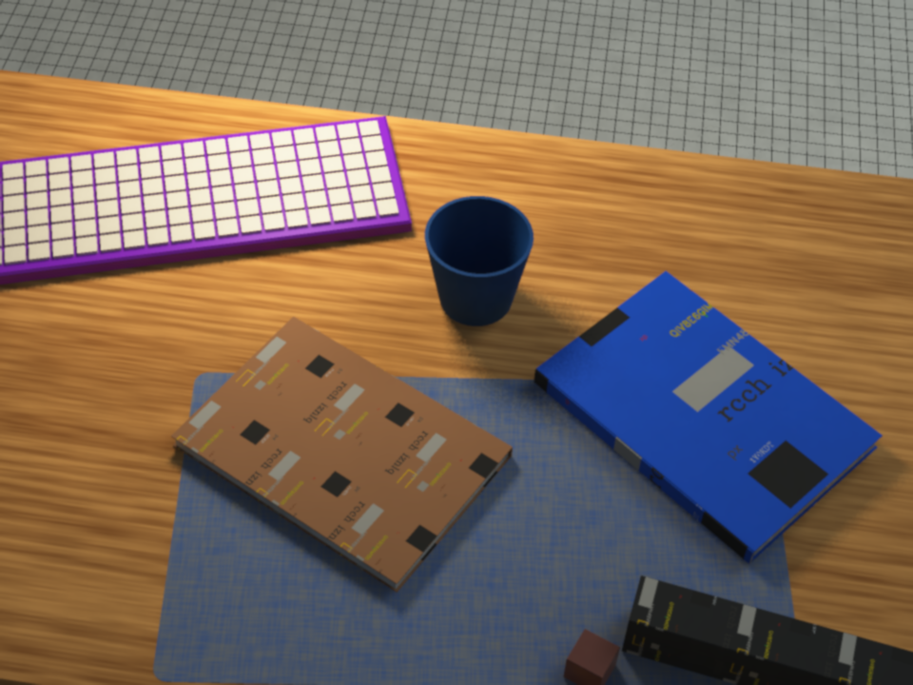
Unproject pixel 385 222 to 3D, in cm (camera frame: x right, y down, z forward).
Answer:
(-5.9, -10.0, 127.5)

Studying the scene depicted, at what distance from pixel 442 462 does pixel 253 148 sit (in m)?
0.358

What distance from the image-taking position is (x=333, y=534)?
3.575 feet

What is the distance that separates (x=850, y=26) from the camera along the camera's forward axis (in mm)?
2417

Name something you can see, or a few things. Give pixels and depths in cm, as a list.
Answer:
- keyboard [198,199]: 128.2 cm
- cube [591,660]: 101.9 cm

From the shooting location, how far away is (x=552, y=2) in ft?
7.990

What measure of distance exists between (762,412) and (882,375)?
116mm

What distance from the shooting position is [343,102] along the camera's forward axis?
228.2cm

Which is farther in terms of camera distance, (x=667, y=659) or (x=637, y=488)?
(x=637, y=488)

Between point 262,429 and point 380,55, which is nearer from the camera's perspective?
point 262,429

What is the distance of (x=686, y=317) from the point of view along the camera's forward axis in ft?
3.989

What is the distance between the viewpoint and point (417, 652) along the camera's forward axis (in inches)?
41.29

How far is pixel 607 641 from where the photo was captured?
102.8 centimetres

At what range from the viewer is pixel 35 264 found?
1237 mm

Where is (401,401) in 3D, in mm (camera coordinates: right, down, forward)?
(-41, 44, 1163)

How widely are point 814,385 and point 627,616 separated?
246 millimetres

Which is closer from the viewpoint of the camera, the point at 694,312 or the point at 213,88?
the point at 694,312

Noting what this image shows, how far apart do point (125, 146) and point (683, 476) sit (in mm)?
572
